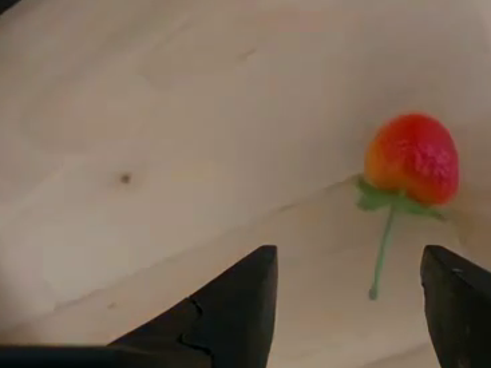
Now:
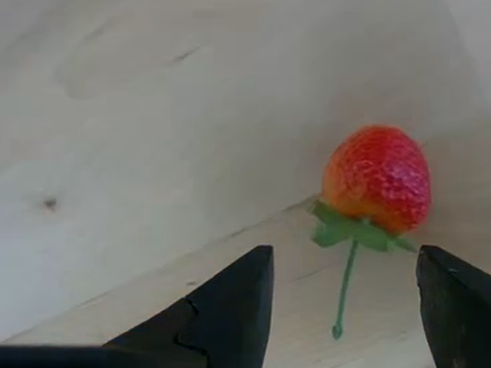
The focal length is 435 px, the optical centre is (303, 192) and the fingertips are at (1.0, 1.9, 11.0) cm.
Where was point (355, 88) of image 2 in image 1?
[394, 81]
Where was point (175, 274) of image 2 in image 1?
[229, 244]
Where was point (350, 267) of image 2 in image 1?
[386, 235]
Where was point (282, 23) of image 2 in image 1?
[334, 27]
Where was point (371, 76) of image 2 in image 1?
[409, 71]
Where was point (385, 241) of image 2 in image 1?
[419, 212]
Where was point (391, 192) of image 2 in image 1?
[425, 168]
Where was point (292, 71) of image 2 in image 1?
[340, 66]
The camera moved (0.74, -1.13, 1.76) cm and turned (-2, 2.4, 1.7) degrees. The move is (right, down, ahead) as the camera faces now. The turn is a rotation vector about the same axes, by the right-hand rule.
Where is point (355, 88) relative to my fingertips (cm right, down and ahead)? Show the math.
Match in image 1: (394, 81)
Lens distortion: small
Corrected for the turn = (394, 81) rotated by (2, -2.4, -1.7) degrees = (372, 63)
Disparity in y = 63 - 88 = -25 px
Pixels from centre = 63 - 192 = -129 px
Depth = (focal length * move down - pixels from centre * move ahead) / disparity = (435 * (-1.13) - (-129) * 1.76) / (-25) = (-491.55 - (-227.04)) / (-25) = -264.51 / (-25) = 10.6 cm
Right of the camera = (x - centre x) * depth / focal length = (355 - 303) * 10.6 / 435 = 1.3 cm
Down from the camera = (y - centre y) * depth / focal length = (88 - 192) * 10.6 / 435 = -2.5 cm
From the fingertips = (right, down, depth) - fingertips = (1.3, -2.5, 10.6) - (1.0, 1.9, 11.0) = (0.3, -4.4, -0.4) cm
Would the fingertips close on that exact spot? no
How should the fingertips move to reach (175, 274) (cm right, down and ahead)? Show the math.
Match in image 1: (229, 244)
Lens distortion: small
Corrected for the turn = (229, 244) rotated by (2, -2.4, -1.7) degrees = (212, 231)
Disparity in y = 231 - 274 = -43 px
Pixels from centre = 231 - 192 = 39 px
Depth = (focal length * move down - pixels from centre * move ahead) / disparity = (435 * (-1.13) - 39 * 1.76) / (-43) = (-491.55 - 68.64) / (-43) = -560.19 / (-43) = 13.0 cm
Right of the camera = (x - centre x) * depth / focal length = (175 - 303) * 13.0 / 435 = -3.8 cm
Down from the camera = (y - centre y) * depth / focal length = (274 - 192) * 13.0 / 435 = 2.5 cm
From the fingertips = (right, down, depth) - fingertips = (-3.8, 2.5, 13.0) - (1.0, 1.9, 11.0) = (-4.8, 0.6, 2.0) cm
Would the fingertips close on that exact spot? no
